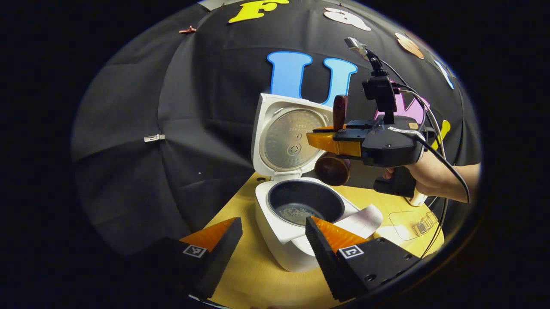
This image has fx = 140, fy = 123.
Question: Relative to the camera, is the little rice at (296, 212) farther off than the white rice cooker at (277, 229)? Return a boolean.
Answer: true

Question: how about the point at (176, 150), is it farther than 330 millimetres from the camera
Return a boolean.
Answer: true

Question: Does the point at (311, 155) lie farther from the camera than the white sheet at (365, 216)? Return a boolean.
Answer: true

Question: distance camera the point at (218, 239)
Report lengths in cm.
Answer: The depth is 8.8 centimetres.

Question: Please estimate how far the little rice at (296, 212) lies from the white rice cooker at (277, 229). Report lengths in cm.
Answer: 20.1 centimetres or so.

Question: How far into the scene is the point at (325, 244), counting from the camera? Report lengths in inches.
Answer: It's roughly 3.2 inches from the lens.

